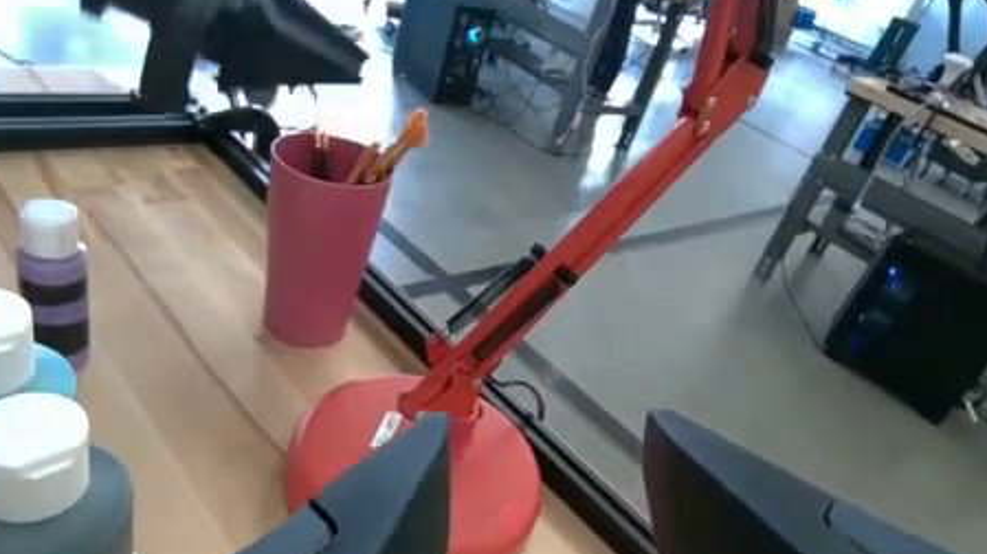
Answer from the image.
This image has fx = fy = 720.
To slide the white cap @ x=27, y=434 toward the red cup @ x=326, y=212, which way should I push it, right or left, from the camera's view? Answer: right
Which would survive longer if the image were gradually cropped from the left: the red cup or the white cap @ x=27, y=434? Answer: the red cup
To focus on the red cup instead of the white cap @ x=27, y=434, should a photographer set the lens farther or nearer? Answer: farther
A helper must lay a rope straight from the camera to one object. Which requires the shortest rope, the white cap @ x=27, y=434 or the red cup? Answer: the white cap
